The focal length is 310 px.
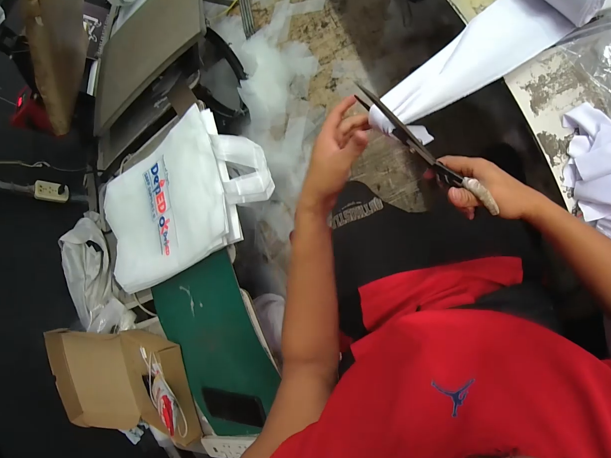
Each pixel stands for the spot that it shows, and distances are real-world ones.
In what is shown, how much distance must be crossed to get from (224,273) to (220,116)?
962 mm

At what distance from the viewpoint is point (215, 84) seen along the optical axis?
1646 millimetres

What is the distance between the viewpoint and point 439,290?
1.459ft

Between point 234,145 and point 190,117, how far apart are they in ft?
0.383

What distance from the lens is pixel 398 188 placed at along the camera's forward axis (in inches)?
46.65

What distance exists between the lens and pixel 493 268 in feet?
1.402

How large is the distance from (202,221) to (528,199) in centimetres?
53.7

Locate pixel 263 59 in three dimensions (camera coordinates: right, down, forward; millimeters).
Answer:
(-273, -923, 1525)

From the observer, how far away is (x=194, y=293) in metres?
0.647

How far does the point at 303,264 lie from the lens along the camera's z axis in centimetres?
40.7

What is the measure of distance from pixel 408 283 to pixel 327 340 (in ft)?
0.585

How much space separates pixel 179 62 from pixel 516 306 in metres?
0.953

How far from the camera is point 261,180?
25.43 inches

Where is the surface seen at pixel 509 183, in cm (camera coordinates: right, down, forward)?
(23.5, -5.0, 30.0)

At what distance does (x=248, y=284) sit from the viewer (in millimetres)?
1508

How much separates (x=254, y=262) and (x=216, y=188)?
3.112 feet

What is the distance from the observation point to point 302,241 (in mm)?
407

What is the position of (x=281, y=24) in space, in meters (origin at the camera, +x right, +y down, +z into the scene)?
(-0.193, -1.164, 1.504)
